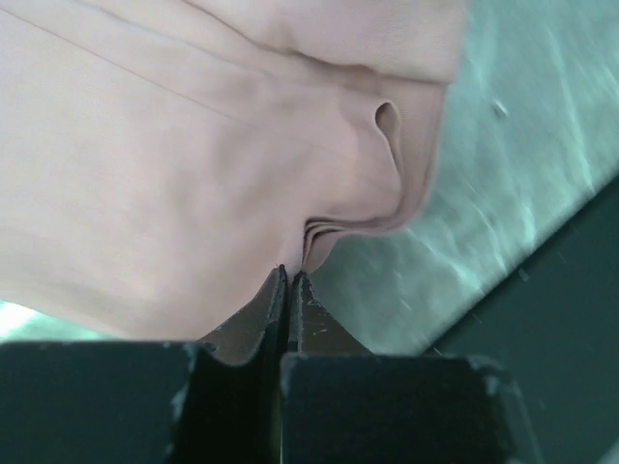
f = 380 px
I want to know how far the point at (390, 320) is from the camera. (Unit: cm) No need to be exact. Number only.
20
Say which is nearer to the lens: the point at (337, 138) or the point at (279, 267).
point at (279, 267)
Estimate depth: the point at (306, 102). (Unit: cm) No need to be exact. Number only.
18
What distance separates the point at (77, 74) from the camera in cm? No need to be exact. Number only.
17
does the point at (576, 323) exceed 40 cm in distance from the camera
no
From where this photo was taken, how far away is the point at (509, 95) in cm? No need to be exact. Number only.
21
